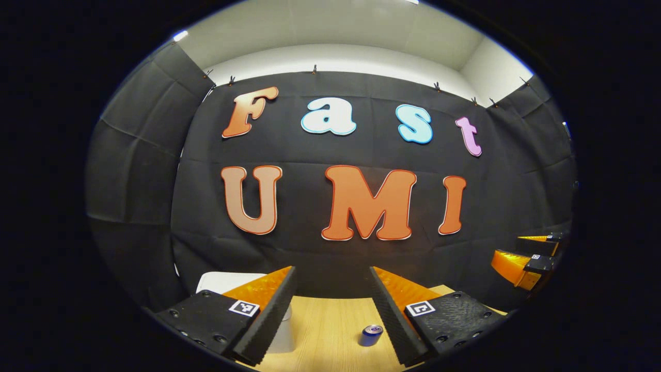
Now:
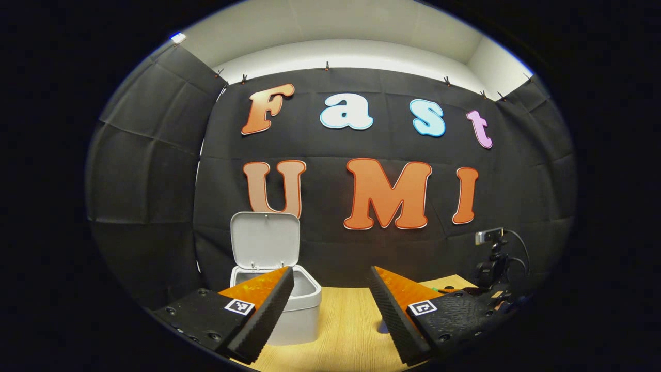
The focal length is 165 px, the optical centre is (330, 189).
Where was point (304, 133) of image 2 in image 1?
[284, 137]
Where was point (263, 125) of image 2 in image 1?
[244, 128]
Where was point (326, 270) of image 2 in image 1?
[304, 281]
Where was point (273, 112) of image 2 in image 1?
[255, 116]
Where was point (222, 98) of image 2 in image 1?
[208, 99]
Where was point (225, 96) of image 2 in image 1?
[211, 98]
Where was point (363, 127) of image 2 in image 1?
[345, 133]
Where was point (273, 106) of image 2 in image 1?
[255, 109]
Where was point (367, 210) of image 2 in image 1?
[346, 219]
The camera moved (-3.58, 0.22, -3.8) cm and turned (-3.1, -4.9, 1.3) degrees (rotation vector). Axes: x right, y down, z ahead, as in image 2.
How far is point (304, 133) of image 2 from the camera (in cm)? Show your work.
Match in image 1: (284, 137)
Lens distortion: too large to triangulate
Estimated depth ≈ 75.5 cm
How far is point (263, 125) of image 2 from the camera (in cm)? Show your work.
Match in image 1: (244, 128)
Lens distortion: too large to triangulate
Estimated depth ≈ 78.7 cm
